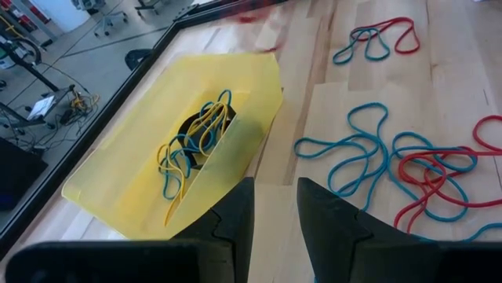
Compute the distance from the fingertips to the translucent yellow bin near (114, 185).
A. 1418 millimeters B. 669 millimeters C. 315 millimeters D. 3008 millimeters
C. 315 millimeters
